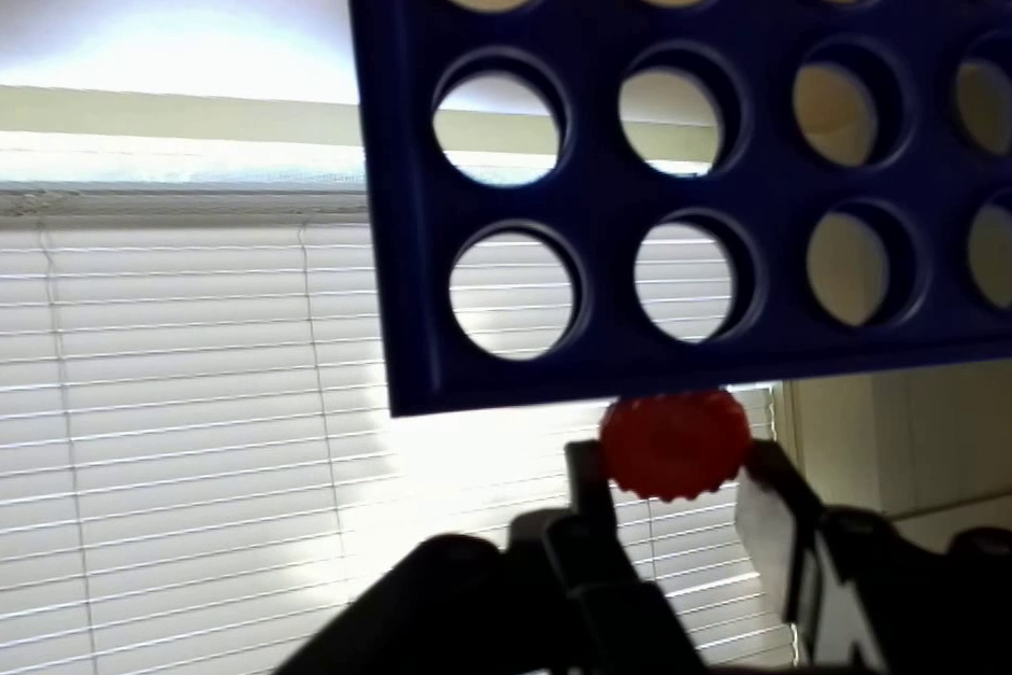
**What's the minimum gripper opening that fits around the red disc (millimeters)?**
21 millimeters

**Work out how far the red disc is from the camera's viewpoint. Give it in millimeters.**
157 millimeters

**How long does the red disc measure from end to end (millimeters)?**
31 millimeters

